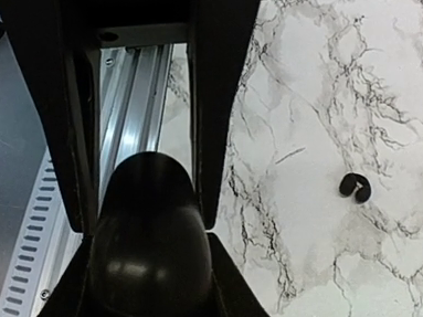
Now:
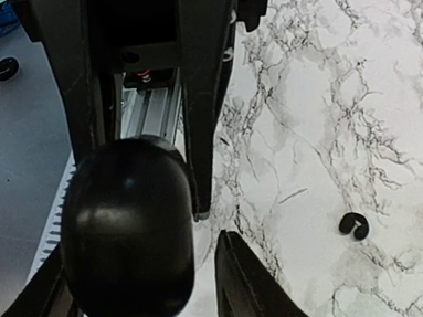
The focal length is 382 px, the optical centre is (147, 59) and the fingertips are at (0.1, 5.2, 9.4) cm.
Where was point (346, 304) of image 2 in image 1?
[348, 271]
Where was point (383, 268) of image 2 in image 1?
[387, 233]
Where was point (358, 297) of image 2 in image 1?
[360, 264]
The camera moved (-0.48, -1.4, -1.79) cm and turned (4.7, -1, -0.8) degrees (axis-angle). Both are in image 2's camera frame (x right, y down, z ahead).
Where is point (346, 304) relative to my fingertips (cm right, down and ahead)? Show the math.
In image 1: (348, 271)
Lens distortion: too large to triangulate
Depth by eye ~ 21.9 cm
Right of the camera ~ 15.0 cm
Down from the camera ~ 18.4 cm
Offset = (right, down, depth) - fingertips = (15.0, 18.4, 21.9) - (0.1, 5.2, 9.4) = (14.9, 13.2, 12.5) cm
Between the fingers? no
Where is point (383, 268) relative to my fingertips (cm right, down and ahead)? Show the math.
In image 1: (387, 233)
Lens distortion: too large to triangulate
Depth by eye ~ 22.7 cm
Right of the camera ~ 18.5 cm
Down from the camera ~ 16.3 cm
Offset = (right, down, depth) - fingertips = (18.5, 16.3, 22.7) - (0.1, 5.2, 9.4) = (18.4, 11.1, 13.3) cm
Between the fingers? no
